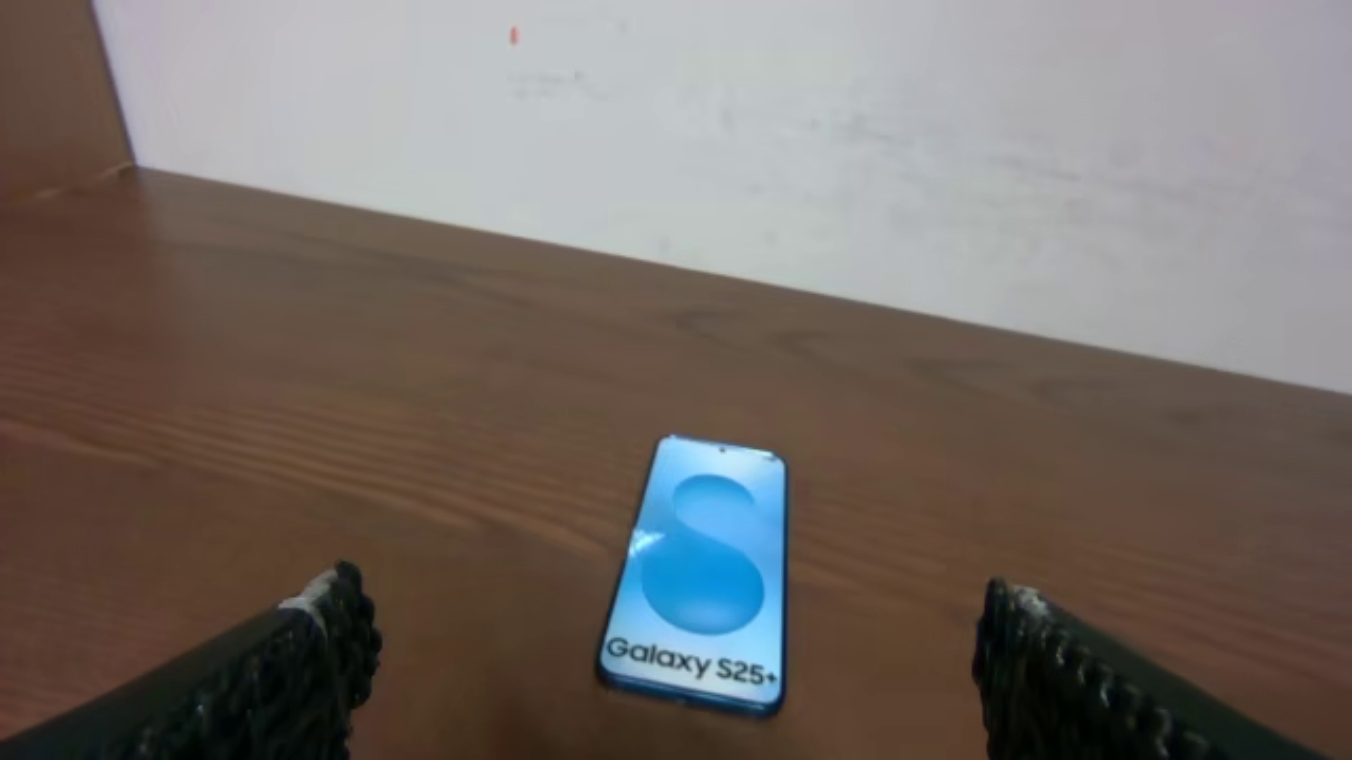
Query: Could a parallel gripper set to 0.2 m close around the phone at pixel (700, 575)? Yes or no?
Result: yes
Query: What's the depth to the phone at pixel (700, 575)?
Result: about 31.0 cm
